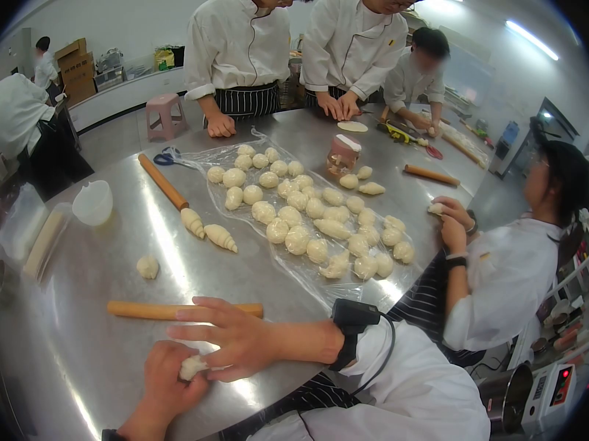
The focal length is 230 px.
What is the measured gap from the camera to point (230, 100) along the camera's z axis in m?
0.724

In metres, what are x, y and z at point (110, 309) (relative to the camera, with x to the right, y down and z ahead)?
(-0.336, 0.163, 0.284)

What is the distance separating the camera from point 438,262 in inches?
19.98

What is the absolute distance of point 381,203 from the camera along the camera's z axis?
1.967ft

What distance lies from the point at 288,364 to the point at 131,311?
283 millimetres

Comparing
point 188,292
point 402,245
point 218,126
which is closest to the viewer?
point 188,292

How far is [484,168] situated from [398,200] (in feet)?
3.080

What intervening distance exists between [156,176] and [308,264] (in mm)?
447

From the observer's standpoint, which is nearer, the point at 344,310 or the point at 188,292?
the point at 344,310

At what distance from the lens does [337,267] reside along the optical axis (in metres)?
0.422

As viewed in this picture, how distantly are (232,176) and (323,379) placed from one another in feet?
1.827

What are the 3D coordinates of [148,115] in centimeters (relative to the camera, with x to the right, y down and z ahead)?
(-135.6, -99.9, 162.2)

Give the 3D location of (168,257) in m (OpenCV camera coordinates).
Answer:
(-0.252, 0.074, 0.397)

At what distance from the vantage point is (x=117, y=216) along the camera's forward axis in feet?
1.393

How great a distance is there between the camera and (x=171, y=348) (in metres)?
0.228

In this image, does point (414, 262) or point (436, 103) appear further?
point (436, 103)

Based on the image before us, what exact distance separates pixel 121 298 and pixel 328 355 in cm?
39.0

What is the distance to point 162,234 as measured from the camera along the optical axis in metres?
0.420

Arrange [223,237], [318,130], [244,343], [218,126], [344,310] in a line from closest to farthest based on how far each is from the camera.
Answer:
[244,343]
[344,310]
[223,237]
[218,126]
[318,130]

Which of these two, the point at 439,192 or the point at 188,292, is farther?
the point at 439,192

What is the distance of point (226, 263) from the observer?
1.382ft

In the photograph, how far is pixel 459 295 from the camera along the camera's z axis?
0.420m

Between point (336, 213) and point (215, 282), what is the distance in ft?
0.993
